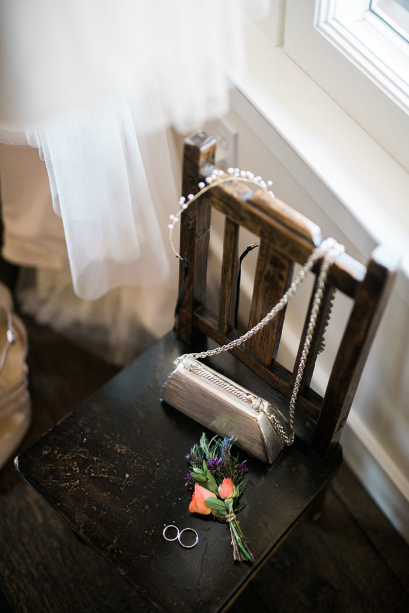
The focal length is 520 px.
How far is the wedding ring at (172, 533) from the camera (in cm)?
73.8
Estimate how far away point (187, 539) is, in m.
0.73
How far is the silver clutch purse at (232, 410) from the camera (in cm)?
76.8
